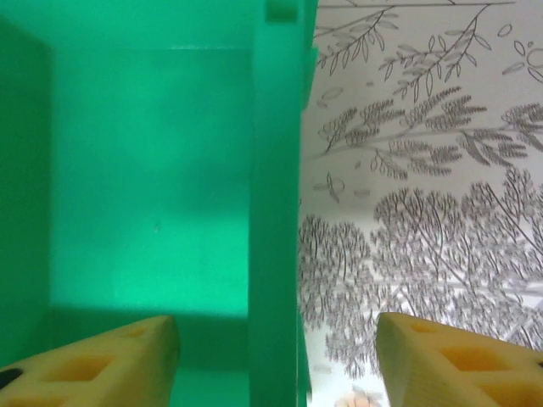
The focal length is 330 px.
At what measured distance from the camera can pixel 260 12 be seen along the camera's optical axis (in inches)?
2.63

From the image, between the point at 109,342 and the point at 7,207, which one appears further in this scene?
the point at 7,207

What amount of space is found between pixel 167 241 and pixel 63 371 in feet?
0.269

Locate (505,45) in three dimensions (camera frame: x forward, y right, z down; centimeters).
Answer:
(13.7, 9.7, -6.6)

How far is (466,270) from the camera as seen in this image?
142 mm

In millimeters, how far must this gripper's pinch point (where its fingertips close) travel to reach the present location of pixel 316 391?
76

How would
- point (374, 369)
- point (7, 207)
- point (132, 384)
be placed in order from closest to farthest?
point (132, 384), point (7, 207), point (374, 369)

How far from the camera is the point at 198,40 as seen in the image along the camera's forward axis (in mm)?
136

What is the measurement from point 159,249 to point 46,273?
2.03 inches

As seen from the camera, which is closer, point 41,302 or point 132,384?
point 132,384

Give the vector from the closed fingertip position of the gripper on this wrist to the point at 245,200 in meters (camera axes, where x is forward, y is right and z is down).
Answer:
(0.050, -0.013, -0.037)

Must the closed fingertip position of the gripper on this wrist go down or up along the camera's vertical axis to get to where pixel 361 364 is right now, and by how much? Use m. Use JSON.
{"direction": "down", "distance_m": 0.036}

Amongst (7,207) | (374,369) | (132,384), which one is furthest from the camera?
(374,369)

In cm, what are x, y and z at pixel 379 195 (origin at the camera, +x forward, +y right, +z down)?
(14.3, 4.6, -0.3)

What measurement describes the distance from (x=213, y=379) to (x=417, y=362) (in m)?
0.103

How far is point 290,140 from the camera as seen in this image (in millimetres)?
67

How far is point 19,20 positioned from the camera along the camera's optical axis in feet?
0.405

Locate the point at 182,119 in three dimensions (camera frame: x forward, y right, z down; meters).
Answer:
(0.144, -0.040, -0.037)

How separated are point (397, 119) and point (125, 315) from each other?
14.7 cm

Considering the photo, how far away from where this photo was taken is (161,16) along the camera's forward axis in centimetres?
11.9

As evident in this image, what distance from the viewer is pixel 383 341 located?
90 mm

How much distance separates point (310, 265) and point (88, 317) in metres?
0.103

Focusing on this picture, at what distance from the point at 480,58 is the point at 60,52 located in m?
0.181

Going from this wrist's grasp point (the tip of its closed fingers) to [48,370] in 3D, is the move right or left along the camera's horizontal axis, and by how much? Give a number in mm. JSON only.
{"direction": "left", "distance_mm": 45}

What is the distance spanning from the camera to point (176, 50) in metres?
0.143

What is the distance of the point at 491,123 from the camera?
0.139m

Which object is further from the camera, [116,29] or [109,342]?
[116,29]
